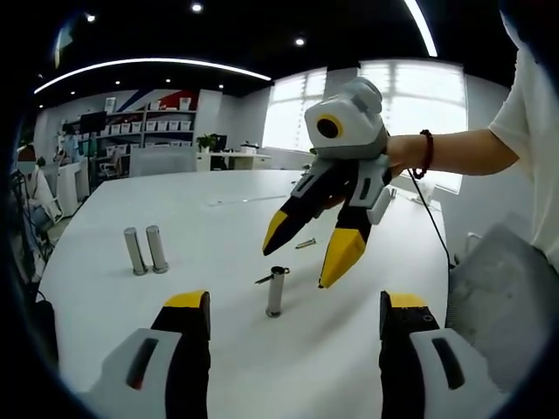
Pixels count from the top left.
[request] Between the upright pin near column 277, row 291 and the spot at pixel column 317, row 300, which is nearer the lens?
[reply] upright pin near column 277, row 291
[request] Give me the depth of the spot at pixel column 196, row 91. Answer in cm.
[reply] 403.2
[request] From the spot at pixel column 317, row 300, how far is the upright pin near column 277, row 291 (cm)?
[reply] 7.4
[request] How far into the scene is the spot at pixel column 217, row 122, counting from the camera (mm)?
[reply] 4782
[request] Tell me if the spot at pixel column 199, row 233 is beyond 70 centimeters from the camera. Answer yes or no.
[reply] no
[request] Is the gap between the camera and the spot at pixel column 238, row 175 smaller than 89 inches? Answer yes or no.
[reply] yes
